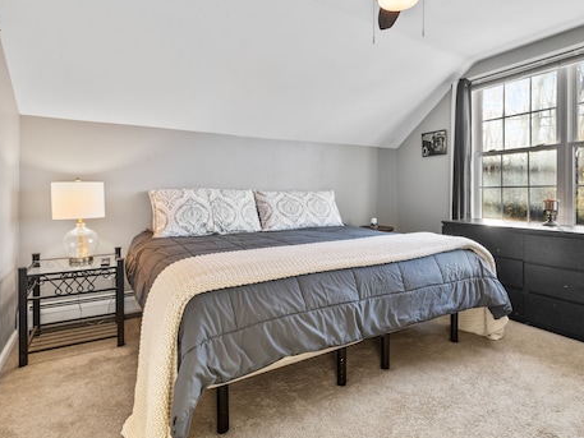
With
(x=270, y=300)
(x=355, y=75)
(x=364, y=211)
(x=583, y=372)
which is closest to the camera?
(x=270, y=300)

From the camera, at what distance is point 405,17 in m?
2.67

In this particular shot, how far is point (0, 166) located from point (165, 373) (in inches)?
73.5

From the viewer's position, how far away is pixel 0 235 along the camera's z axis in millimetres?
2540

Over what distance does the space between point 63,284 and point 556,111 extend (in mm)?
4372

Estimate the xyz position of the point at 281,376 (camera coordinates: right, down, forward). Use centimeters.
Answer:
(-4, 90, 222)

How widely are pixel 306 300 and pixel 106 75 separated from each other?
2357 millimetres

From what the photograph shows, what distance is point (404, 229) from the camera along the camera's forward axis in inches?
181

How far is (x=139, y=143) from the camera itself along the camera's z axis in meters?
3.45

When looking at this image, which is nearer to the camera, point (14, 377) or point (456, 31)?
point (14, 377)

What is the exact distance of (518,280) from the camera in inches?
110

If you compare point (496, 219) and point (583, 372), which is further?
point (496, 219)

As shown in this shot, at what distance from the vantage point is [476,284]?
2.26 metres

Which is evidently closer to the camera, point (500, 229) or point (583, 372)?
point (583, 372)

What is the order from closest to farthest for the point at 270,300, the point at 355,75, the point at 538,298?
the point at 270,300 < the point at 538,298 < the point at 355,75

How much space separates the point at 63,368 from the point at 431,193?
3.63 metres

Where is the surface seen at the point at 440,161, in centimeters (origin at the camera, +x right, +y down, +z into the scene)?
(169, -66, 401)

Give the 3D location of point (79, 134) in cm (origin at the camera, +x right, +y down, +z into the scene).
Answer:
(-172, -71, 326)

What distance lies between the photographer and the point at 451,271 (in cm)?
219

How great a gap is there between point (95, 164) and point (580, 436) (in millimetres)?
3668

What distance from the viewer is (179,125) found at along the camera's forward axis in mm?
3533

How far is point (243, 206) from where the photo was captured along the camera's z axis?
11.3 feet

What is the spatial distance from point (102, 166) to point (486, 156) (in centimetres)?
360
